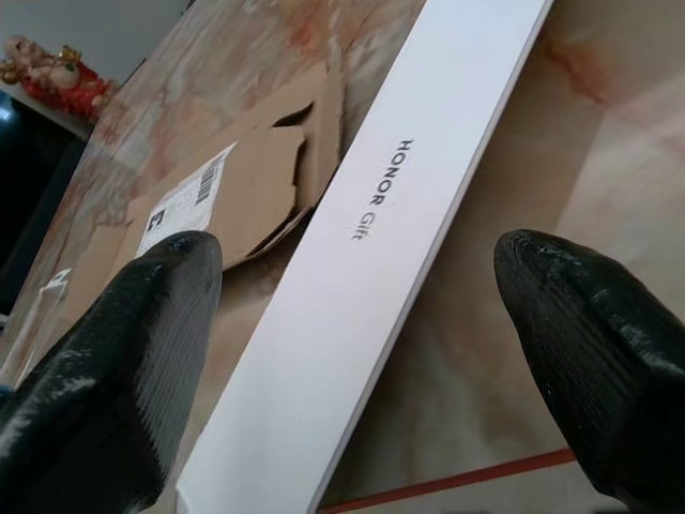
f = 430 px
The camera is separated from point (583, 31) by 6.2 inches.
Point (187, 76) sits 21.8 inches from the camera.
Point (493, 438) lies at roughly 4.8 inches from the camera.
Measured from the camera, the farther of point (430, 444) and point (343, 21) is point (343, 21).
